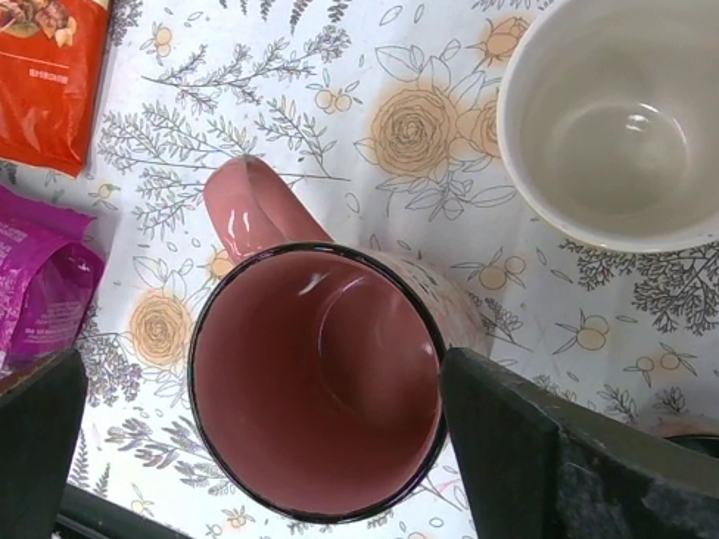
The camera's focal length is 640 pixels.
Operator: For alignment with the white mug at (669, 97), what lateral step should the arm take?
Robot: 16.2 cm right
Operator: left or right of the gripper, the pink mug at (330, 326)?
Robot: right
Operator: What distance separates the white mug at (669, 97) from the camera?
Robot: 25.2 cm
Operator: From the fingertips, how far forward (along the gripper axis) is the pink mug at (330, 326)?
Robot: 9.7 cm
